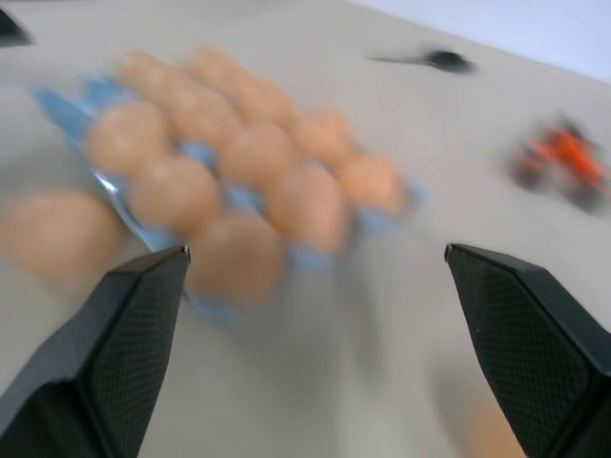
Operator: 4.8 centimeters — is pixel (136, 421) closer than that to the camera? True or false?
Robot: false
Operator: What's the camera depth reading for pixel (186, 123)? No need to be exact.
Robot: around 22 centimeters
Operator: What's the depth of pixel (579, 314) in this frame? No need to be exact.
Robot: around 6 centimeters
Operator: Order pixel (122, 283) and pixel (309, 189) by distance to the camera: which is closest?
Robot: pixel (122, 283)
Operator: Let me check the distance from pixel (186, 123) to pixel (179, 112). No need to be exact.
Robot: around 1 centimeter
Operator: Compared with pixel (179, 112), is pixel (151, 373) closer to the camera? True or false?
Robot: true
